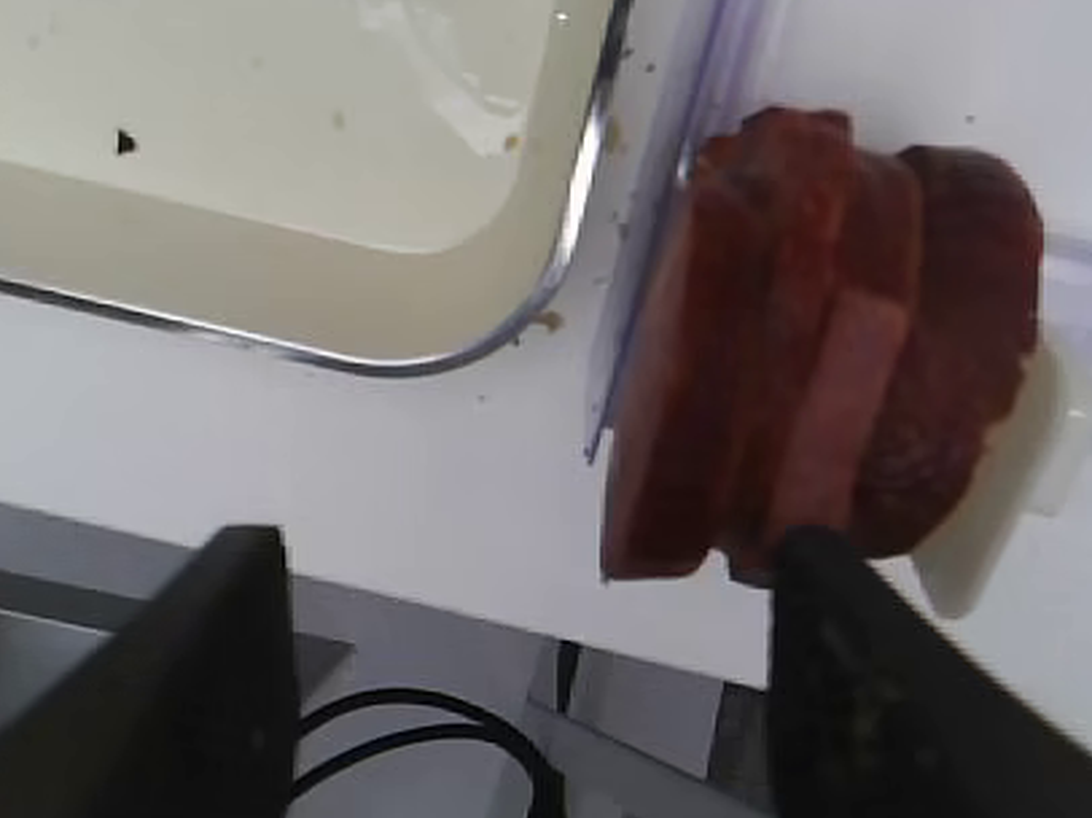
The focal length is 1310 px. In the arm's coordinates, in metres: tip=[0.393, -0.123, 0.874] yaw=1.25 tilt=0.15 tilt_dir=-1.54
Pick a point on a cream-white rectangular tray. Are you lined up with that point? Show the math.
Cream-white rectangular tray: at (203, 243)
Going straight down, the gripper lands at: (619, 202)
Error right in the picture ≈ -0.067 m
Error up in the picture ≈ -0.008 m
Picture right, in the arm's axes = (cos(yaw), sin(yaw)) = (cos(1.25), sin(1.25)) = (0.315, 0.949)
Picture up, in the arm's axes = (-sin(yaw), cos(yaw)) = (-0.949, 0.315)
Move = error right × picture right + error up × picture up = -0.067 × (0.315, 0.949) + (-0.008) × (-0.949, 0.315) = (-0.014, -0.066) m
Target = tip + move = (0.393, -0.123) + (-0.014, -0.066) = (0.379, -0.189) m
Length of the move = √((-0.014)² + (-0.066)²) = 0.067 m
Lined up (within 0.02 m)? 0.067 ≥ 0.02, so no
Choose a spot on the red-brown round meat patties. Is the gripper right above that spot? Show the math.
Red-brown round meat patties: at (824, 353)
Going straight down, the gripper lands at: (619, 202)
Error right in the picture ≈ 0.029 m
Error up in the picture ≈ 0.005 m (measured parallel to the ground, though from here the point appears below the landing spot)
Picture right, in the arm's axes = (cos(yaw), sin(yaw)) = (cos(1.25), sin(1.25)) = (0.315, 0.949)
Picture up, in the arm's axes = (-sin(yaw), cos(yaw)) = (-0.949, 0.315)
Move = error right × picture right + error up × picture up = 0.029 × (0.315, 0.949) + 0.005 × (-0.949, 0.315) = (0.004, 0.029) m
Target = tip + move = (0.393, -0.123) + (0.004, 0.029) = (0.397, -0.094) m
Length of the move = √(0.004² + 0.029²) = 0.029 m
Lined up (within 0.02 m)? 0.029 ≥ 0.02, so no
